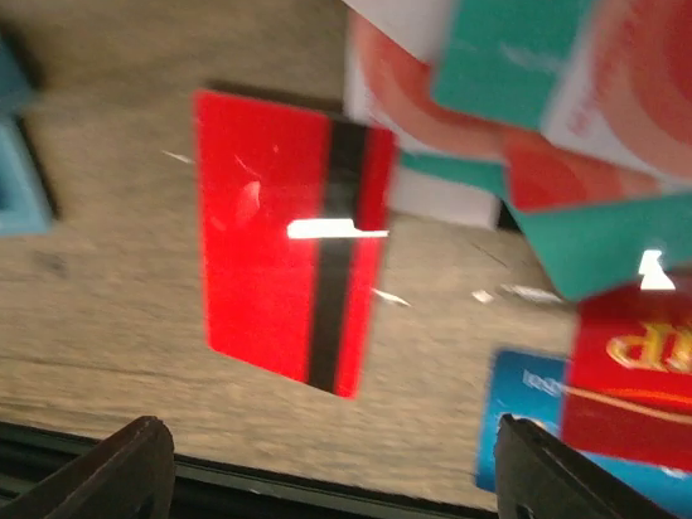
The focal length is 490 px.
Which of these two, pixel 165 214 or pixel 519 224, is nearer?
pixel 519 224

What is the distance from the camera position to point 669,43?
8.7 centimetres

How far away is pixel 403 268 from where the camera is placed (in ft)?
0.427

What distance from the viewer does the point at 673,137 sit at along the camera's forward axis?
93mm

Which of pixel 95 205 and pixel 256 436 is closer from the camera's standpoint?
pixel 95 205

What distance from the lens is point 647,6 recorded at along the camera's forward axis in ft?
0.283

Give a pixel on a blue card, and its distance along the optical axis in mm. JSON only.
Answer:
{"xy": [517, 387], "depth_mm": 133}

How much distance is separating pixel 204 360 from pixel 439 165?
10.7 centimetres

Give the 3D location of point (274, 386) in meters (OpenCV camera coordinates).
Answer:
(-0.024, 0.043, 0.164)

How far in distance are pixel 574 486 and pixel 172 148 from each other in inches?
4.88

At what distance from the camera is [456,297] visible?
0.421 ft

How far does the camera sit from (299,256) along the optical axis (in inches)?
5.41

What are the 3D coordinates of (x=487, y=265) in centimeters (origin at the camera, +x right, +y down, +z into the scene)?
(3.5, 0.1, 12.2)

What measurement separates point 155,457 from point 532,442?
0.068m

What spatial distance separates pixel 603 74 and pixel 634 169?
0.020 meters

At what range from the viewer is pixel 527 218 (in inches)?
4.41

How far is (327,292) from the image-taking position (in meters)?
0.140

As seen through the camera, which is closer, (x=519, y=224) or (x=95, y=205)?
(x=519, y=224)
